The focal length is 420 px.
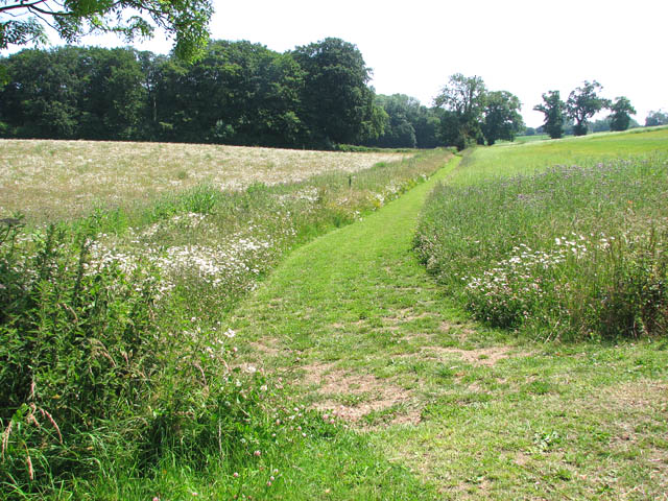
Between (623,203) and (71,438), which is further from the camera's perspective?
(623,203)

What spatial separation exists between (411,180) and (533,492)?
27.0m

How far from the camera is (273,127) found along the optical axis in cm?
6694

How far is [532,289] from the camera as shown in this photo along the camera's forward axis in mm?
6461

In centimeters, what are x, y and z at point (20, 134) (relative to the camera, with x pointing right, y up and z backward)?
(-4047, 1502, -5472)

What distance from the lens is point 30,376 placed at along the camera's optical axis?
3109mm

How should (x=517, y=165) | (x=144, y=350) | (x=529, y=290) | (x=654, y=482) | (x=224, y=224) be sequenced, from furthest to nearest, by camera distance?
(x=517, y=165) → (x=224, y=224) → (x=529, y=290) → (x=144, y=350) → (x=654, y=482)

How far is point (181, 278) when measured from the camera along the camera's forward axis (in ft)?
24.9

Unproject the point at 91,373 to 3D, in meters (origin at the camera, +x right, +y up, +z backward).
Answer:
(-1.77, -0.90, -3.10)

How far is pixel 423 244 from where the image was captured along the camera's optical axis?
1137 centimetres

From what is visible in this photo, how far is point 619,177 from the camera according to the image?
13.2 m

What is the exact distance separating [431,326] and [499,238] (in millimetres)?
3145

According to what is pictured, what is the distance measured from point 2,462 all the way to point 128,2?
20.8ft

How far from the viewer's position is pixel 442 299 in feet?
26.8

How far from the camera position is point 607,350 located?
16.0 feet

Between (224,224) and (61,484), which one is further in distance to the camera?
(224,224)

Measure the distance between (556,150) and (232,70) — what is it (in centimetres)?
4860

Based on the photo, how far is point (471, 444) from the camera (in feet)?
11.0

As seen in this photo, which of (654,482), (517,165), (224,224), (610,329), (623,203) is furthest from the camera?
(517,165)

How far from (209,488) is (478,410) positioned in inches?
95.2

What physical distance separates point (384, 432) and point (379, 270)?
22.2 feet

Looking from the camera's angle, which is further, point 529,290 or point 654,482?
point 529,290

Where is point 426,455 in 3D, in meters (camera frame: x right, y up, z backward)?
(0.72, -1.60, -3.32)
